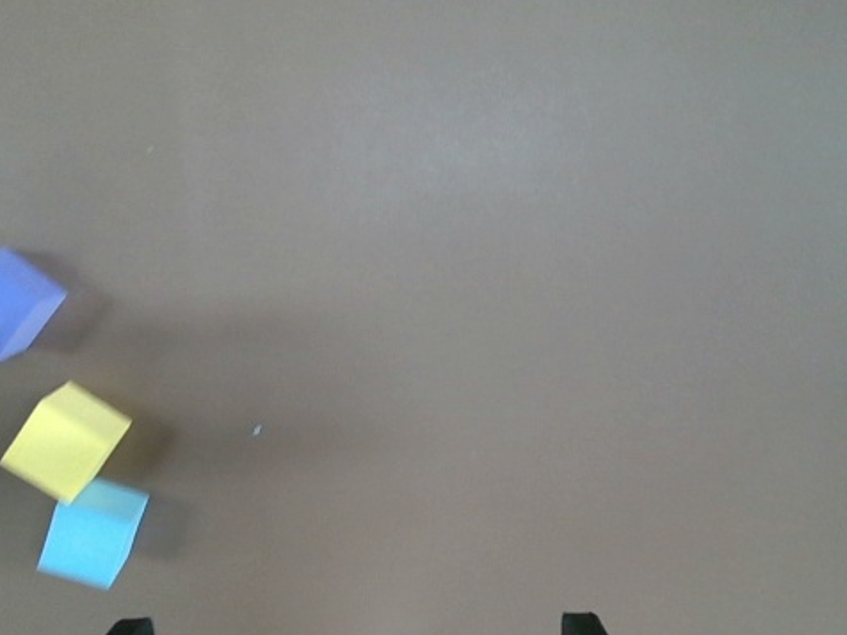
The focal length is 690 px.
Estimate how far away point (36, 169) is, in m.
0.541
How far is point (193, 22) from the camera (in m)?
0.526
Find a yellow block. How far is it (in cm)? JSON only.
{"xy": [73, 431], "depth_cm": 53.4}
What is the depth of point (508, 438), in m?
0.629
